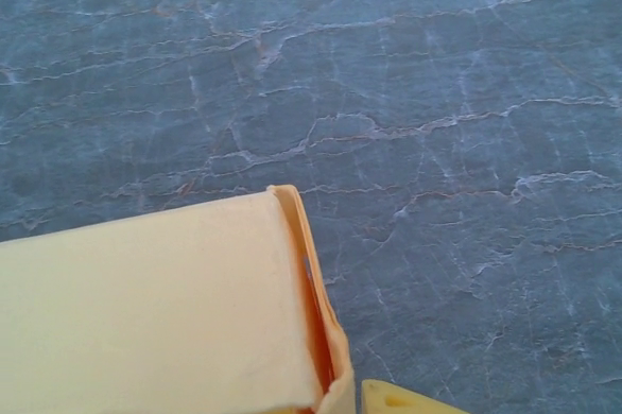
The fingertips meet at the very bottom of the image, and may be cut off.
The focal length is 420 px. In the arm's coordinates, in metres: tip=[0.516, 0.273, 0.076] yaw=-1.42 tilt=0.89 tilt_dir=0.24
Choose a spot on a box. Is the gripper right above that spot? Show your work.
Box: at (149, 310)
Going straight down, the gripper lands at: (345, 398)
Gap right in the image ≈ -0.030 m
Gap up in the image ≈ 0.013 m
Image right, in the arm's axes = (cos(yaw), sin(yaw)) = (cos(-1.42), sin(-1.42)) = (0.150, -0.989)
Image up, in the arm's axes = (-sin(yaw), cos(yaw)) = (0.989, 0.150)
Move = gap right × image right + gap up × image up = -0.030 × (0.150, -0.989) + 0.013 × (0.989, 0.150) = (0.008, 0.032) m
New position = tip + move = (0.516, 0.273) + (0.008, 0.032) = (0.524, 0.305) m
Distance to move = √(0.008² + 0.032²) = 0.033 m
Lined up (within 0.02 m)? 0.033 ≥ 0.02, so no
